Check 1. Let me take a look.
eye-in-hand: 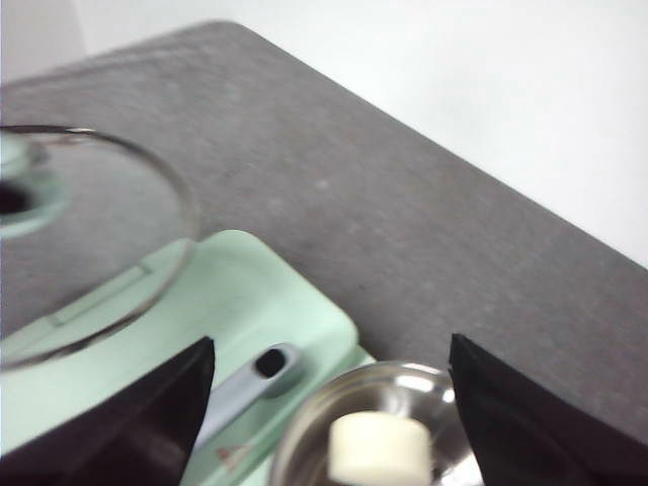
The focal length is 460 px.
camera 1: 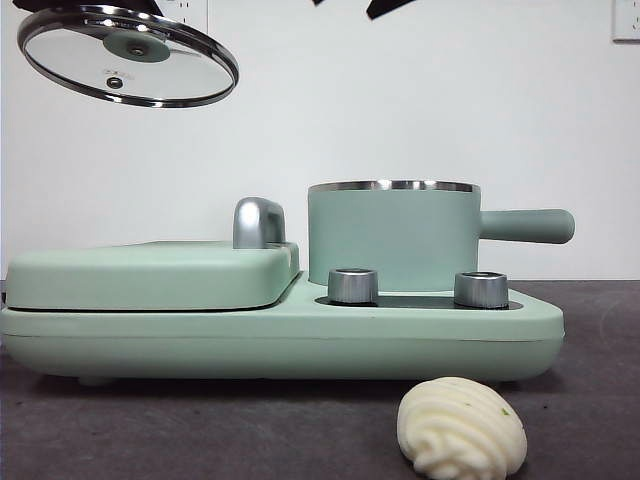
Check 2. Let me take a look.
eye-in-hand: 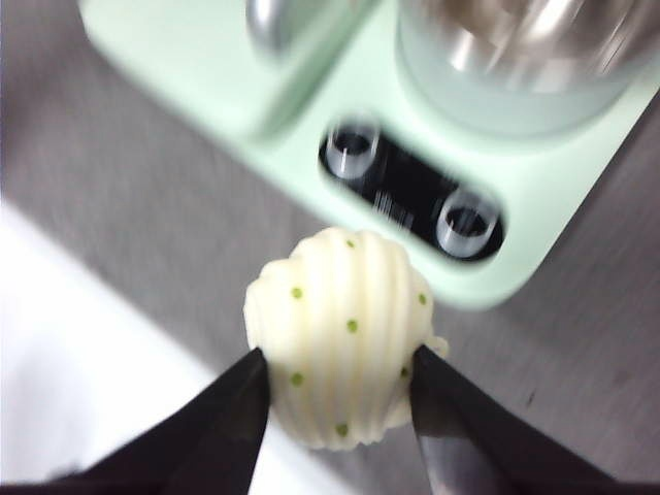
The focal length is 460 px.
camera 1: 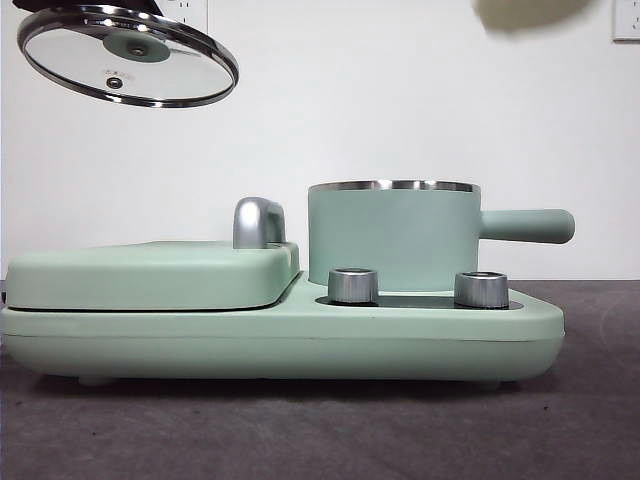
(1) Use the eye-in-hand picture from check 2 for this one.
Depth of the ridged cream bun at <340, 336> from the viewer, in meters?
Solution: About 0.113 m
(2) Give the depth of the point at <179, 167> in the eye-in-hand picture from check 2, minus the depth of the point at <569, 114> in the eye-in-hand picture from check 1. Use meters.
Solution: -0.148 m
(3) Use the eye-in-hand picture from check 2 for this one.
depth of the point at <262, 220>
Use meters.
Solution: About 0.377 m
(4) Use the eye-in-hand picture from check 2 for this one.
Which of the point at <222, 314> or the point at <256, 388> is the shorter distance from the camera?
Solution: The point at <256, 388>
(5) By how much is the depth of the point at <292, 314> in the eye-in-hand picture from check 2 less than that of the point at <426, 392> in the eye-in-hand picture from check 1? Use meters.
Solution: 0.171 m
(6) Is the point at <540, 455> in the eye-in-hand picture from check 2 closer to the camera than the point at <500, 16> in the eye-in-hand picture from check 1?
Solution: Yep
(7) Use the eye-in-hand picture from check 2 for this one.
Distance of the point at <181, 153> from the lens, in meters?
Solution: About 0.395 m
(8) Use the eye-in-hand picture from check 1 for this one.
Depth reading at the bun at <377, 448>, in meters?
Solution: About 0.265 m
